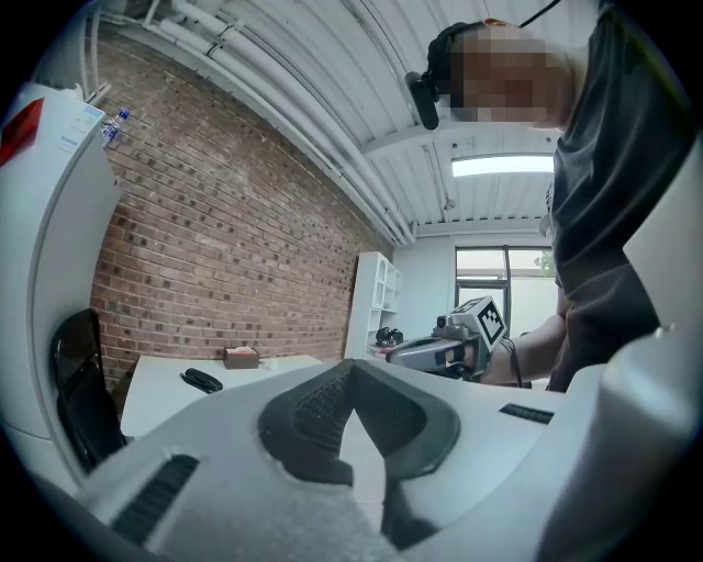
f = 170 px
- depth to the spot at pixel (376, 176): 1.5 metres.
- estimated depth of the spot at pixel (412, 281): 2.8 metres.
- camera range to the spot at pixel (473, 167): 1.1 metres.
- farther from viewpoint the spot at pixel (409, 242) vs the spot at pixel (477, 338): The spot at pixel (409, 242).
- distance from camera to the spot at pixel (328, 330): 1.6 metres.
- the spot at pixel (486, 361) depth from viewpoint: 0.2 metres.
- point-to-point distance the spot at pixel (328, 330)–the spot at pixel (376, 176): 1.6 metres.
